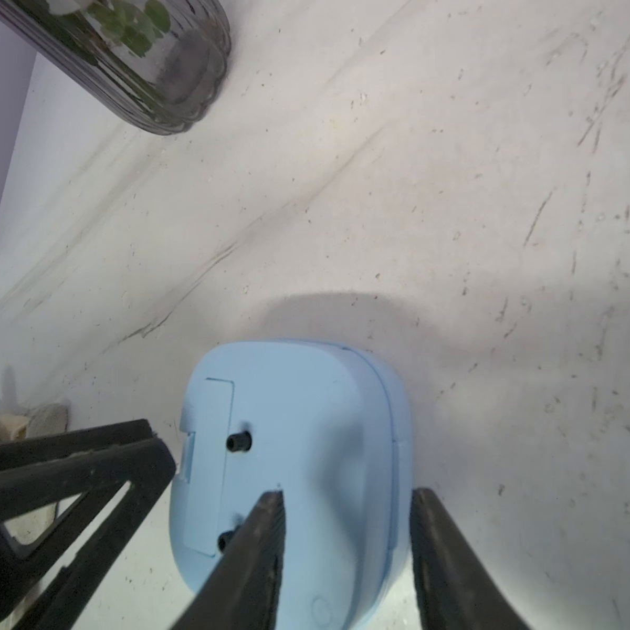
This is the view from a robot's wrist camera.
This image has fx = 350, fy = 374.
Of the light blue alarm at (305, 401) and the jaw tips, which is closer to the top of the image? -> the light blue alarm at (305, 401)
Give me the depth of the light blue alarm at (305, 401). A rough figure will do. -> 5 inches
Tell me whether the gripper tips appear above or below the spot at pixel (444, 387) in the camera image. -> below
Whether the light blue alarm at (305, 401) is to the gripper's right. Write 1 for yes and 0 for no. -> 0
